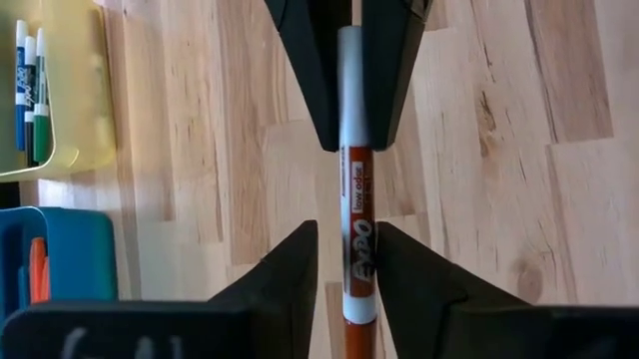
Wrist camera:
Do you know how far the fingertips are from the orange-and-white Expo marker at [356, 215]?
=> 0.8 inches, roughly.
